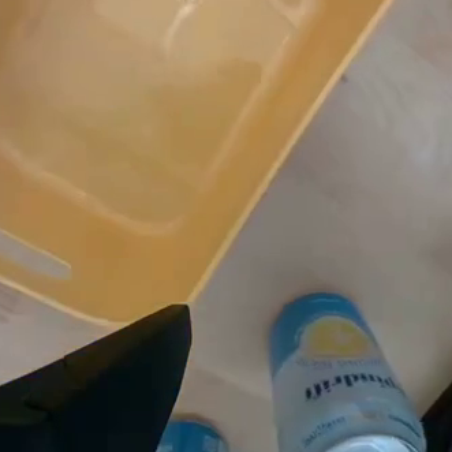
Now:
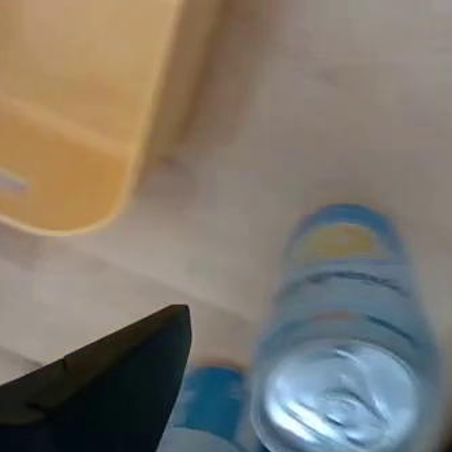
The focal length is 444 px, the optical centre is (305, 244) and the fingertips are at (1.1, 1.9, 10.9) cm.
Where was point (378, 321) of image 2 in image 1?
[396, 418]
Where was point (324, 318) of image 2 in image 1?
[357, 416]
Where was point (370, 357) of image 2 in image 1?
[391, 446]
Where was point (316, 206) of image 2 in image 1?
[296, 290]
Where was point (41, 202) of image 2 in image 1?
[88, 290]
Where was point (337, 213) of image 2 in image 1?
[322, 304]
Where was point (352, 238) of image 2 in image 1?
[349, 335]
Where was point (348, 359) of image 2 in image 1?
[375, 448]
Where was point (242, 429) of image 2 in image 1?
out of view
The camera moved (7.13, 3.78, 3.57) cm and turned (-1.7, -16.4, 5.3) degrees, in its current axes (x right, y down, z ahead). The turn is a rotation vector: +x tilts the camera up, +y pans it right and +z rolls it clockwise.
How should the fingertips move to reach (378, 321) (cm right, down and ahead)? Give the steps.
Same point in image 1: (396, 418)
Lens distortion: small
With the camera's turn undone = (396, 418) rotated by (1.7, 16.4, -5.3) degrees = (556, 405)
Disparity in x = 556 − 378 = 178 px
Pixels from centre = 556 − 305 = 251 px
Depth = (focal length × move right − pixels from centre × move ahead) ÷ disparity = (444 × 7.13 − 251 × 3.57) ÷ 178 = (3165.72 − 896.07) ÷ 178 = 2269.65 ÷ 178 = 12.8 cm
Right of the camera = (x − centre x) × depth ÷ focal length = (378 − 305) × 12.8 ÷ 444 = 2.1 cm
Down from the camera = (y − centre y) × depth ÷ focal length = (321 − 244) × 12.8 ÷ 444 = 2.2 cm
Offset = (right, down, depth) − fingertips = (2.1, 2.2, 12.8) − (1.1, 1.9, 10.9) = (1.0, 0.3, 1.9) cm
Is that point where the fingertips would close? no
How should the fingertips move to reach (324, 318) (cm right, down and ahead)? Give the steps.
Same point in image 1: (357, 416)
Lens distortion: small
With the camera's turn undone = (357, 416) rotated by (1.7, 16.4, -5.3) degrees = (510, 403)
Disparity in x = 510 − 324 = 186 px
Pixels from centre = 510 − 305 = 205 px
Depth = (focal length × move right − pixels from centre × move ahead) ÷ disparity = (444 × 7.13 − 205 × 3.57) ÷ 186 = (3165.72 − 731.85) ÷ 186 = 2433.87 ÷ 186 = 13.1 cm
Right of the camera = (x − centre x) × depth ÷ focal length = (324 − 305) × 13.1 ÷ 444 = 0.6 cm
Down from the camera = (y − centre y) × depth ÷ focal length = (318 − 244) × 13.1 ÷ 444 = 2.2 cm
Offset = (right, down, depth) − fingertips = (0.6, 2.2, 13.1) − (1.1, 1.9, 10.9) = (-0.5, 0.3, 2.2) cm
Is that point where the fingertips would close? no
